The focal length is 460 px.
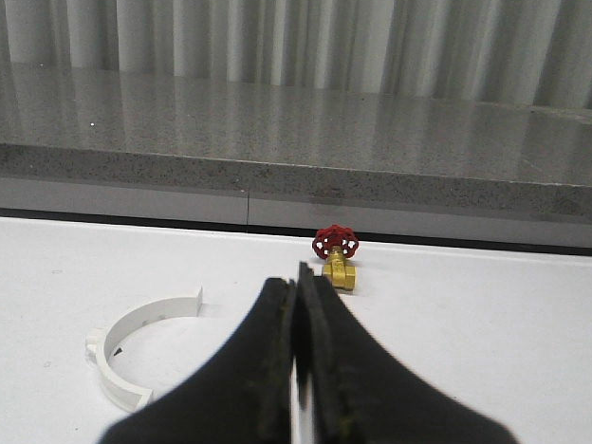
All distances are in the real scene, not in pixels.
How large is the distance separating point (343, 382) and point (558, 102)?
1.273m

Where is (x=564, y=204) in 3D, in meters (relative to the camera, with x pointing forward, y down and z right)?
(0.567, -0.022, 0.323)

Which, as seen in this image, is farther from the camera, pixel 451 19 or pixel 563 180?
pixel 451 19

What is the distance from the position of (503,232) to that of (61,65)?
106.2 cm

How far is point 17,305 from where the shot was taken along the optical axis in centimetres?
43.5

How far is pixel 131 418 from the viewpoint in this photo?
6.1 centimetres

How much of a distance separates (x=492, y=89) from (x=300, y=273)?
1.150m

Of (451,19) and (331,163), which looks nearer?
(331,163)

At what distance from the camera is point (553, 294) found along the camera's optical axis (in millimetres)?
511

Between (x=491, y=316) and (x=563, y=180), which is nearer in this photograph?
(x=491, y=316)

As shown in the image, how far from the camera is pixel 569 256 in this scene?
0.595m

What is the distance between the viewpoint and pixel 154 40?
3.602 ft

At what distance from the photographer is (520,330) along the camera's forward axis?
0.450 m

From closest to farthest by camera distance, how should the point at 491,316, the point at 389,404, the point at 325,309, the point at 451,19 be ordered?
1. the point at 389,404
2. the point at 325,309
3. the point at 491,316
4. the point at 451,19

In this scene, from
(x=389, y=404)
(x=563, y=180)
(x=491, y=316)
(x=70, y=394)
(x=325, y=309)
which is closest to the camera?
(x=389, y=404)

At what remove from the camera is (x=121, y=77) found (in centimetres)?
104.2

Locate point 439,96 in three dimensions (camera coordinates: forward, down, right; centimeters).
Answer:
(111.9, -30.4, 34.8)

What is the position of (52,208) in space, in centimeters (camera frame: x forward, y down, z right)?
(59.5, -1.8, -30.9)

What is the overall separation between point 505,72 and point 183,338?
3.386 feet

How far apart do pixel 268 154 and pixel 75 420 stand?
14.09 inches

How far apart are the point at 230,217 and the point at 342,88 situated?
0.641 metres

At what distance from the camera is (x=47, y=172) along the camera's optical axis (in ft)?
1.857

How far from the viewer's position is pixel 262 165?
21.72 inches
